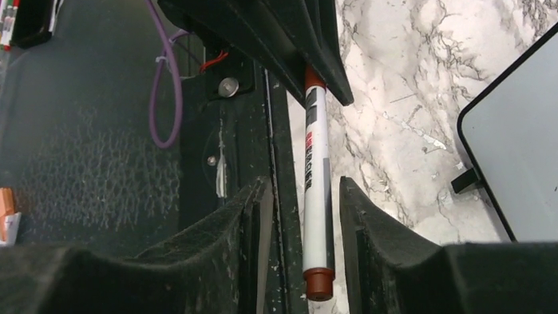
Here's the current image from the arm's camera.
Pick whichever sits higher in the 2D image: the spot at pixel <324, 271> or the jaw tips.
The jaw tips are higher in the 2D image.

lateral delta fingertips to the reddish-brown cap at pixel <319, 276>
Lining my fingers up with the reddish-brown cap at pixel <319, 276> takes a sideways move of 0.2 in right.

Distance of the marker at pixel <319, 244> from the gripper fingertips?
Distance from the fingertips to the marker at pixel <319, 244>: 1.5 in.

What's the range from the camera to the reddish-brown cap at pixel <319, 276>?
The reddish-brown cap at pixel <319, 276> has a depth from the camera of 4.4 in.

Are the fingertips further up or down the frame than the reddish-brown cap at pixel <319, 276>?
The fingertips are further up in the frame.

